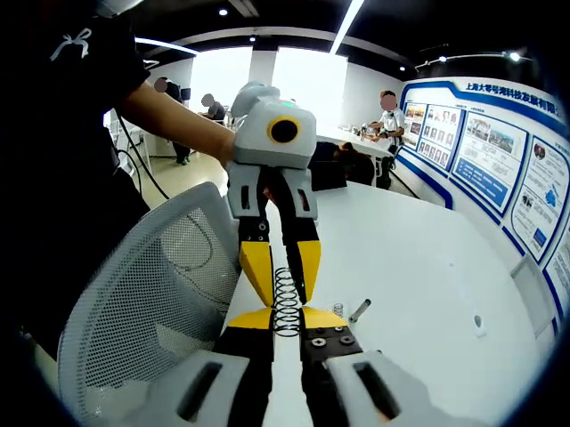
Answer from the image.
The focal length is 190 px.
The actual distance between the point at (446,191) and the point at (422,303) is close to one hundred ten inches.
In this image, the depth of the point at (422,303) is roughly twelve inches.
Ranking the point at (446,191) and the point at (238,74) by depth, the farther comes out as the point at (238,74).
The camera is separated from the point at (386,215) by twenty-three inches.
The distance of the point at (143,261) from the point at (250,241) is about seven inches.
